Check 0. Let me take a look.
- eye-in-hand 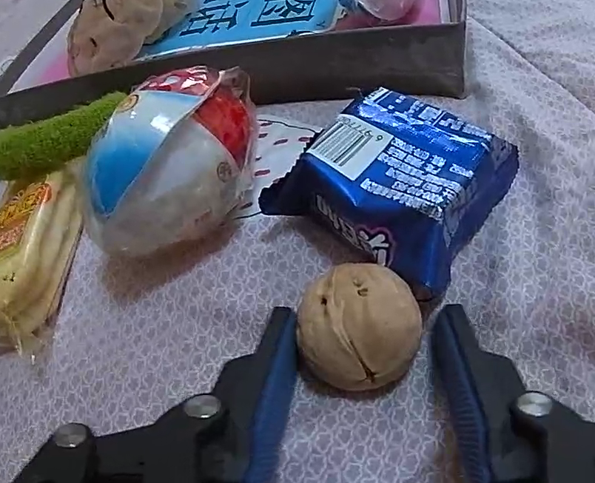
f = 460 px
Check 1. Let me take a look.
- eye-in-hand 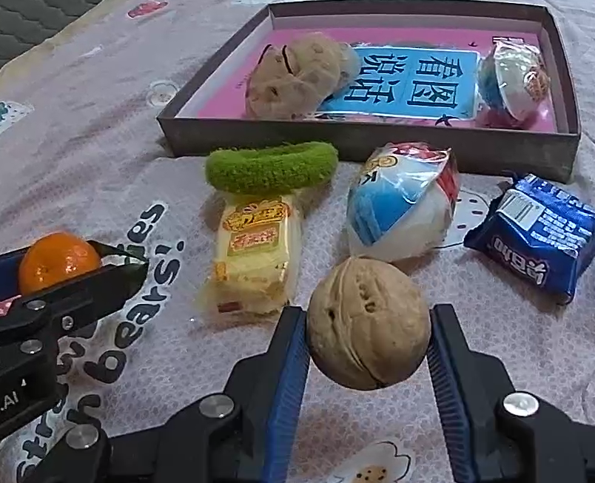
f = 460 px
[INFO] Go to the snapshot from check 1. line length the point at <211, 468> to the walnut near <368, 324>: 5.2 cm
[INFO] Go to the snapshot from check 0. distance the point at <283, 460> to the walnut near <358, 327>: 4.0 cm
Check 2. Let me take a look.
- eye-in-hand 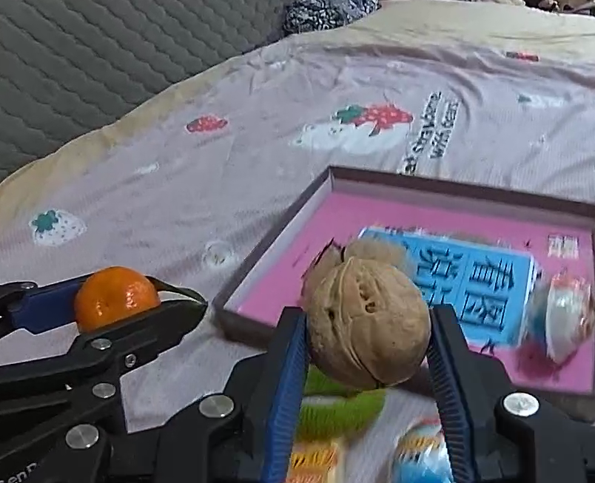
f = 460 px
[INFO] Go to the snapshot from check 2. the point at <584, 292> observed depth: 26.9 cm
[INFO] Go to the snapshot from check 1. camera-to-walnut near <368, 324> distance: 10.5 cm
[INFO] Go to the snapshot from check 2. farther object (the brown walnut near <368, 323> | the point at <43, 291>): the point at <43, 291>
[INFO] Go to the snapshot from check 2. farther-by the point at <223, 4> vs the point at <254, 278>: 68.2 cm
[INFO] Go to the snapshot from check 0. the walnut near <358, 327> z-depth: 10.5 cm
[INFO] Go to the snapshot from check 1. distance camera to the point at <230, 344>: 20.6 cm
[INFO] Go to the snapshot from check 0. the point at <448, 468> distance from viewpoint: 9.5 cm
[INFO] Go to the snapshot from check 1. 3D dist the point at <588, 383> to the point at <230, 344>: 15.9 cm
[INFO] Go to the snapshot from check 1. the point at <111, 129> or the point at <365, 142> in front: the point at <365, 142>
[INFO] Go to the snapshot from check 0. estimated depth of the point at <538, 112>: 15.2 cm
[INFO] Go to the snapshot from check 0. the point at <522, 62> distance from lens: 17.4 cm
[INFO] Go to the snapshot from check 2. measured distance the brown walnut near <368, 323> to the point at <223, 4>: 119.4 cm
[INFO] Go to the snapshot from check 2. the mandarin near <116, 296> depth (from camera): 17.2 cm
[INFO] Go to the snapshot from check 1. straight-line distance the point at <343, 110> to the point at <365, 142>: 6.7 cm
